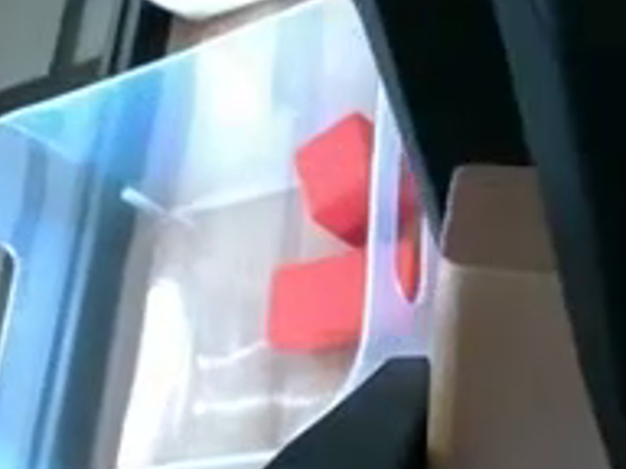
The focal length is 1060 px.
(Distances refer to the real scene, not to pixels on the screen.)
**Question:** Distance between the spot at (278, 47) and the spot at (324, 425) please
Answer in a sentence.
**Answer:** That's roughly 0.379 m.

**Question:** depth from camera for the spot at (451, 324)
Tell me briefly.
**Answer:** 0.085 m from the camera.

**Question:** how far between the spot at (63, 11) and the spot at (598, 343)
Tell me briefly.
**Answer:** About 2.453 m, straight-line.

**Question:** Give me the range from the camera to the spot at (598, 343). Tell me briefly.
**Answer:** Around 0.063 m.

